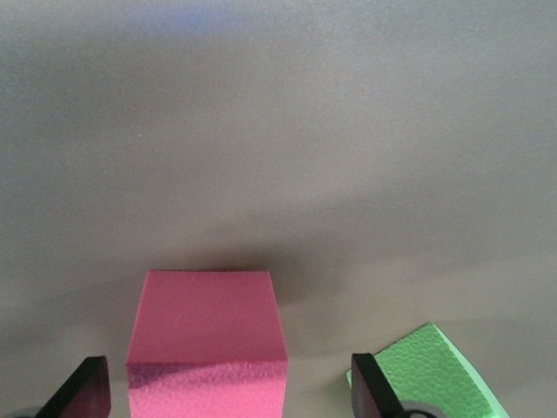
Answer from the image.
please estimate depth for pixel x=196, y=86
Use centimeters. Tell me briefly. Somewhere near 15.9 centimetres.
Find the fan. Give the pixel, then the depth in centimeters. The camera can't see the fan from here.
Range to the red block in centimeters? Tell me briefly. Approximately 15.0 centimetres.
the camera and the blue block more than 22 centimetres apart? I'd need a view that shows the blue block, and this one doesn't.
